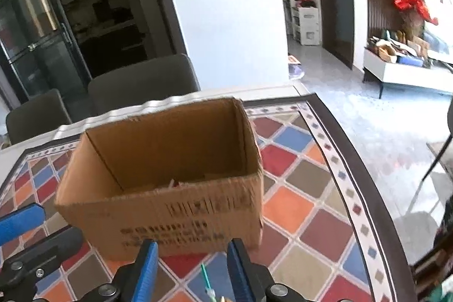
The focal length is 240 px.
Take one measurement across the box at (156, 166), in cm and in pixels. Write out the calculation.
Physical span ~ 19.7 cm
Endpoints: (150, 113), (167, 255)
Span in the image = sqrt((167 - 150)**2 + (255 - 113)**2) = 143 px
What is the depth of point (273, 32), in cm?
112.7
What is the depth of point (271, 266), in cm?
28.8
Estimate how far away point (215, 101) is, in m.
0.30
